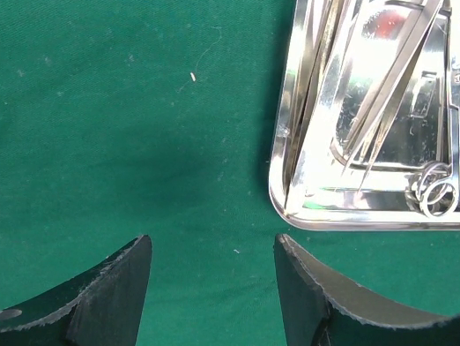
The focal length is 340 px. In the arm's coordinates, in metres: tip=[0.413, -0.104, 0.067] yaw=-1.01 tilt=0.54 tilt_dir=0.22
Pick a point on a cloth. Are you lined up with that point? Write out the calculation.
Cloth: at (112, 93)
Where the gripper would land: (199, 198)
Error right in the picture ≈ -0.041 m
Error up in the picture ≈ 0.059 m
Picture right, in the arm's axes = (cos(yaw), sin(yaw)) = (cos(-1.01), sin(-1.01)) = (0.532, -0.847)
Picture up, in the arm's axes = (-sin(yaw), cos(yaw)) = (0.847, 0.532)
Move = error right × picture right + error up × picture up = -0.041 × (0.532, -0.847) + 0.059 × (0.847, 0.532) = (0.028, 0.066) m
Target = tip + move = (0.413, -0.104) + (0.028, 0.066) = (0.441, -0.038) m
Distance to move = √(0.028² + 0.066²) = 0.072 m
Lined up (within 0.02 m)? 0.072 ≥ 0.02, so no
